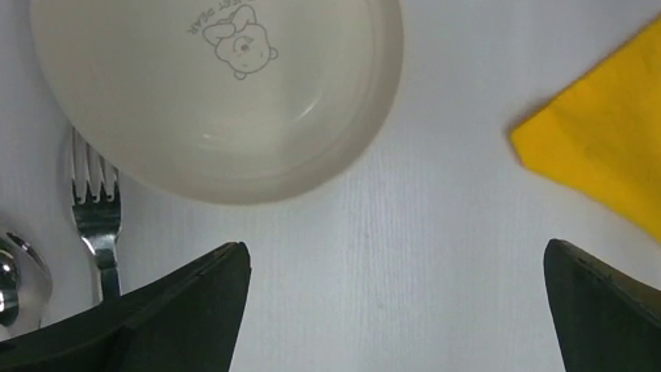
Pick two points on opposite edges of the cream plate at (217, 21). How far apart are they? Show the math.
Physical size ≈ 20.0 cm
Edge pixels: (34, 36), (402, 36)
Apparent size = 402 - 34 = 368 px
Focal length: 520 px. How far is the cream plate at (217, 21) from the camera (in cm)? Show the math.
Distance from the camera = focal length · physical size / apparent size = 520 · 20.0 / 368 = 28.3 cm
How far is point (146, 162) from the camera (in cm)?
28.3
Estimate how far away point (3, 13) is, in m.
0.259
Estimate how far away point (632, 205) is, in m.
0.436
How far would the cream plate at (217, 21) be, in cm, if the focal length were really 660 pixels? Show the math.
Distance from the camera = focal length · physical size / apparent size = 660 · 20.0 / 368 = 35.9 cm
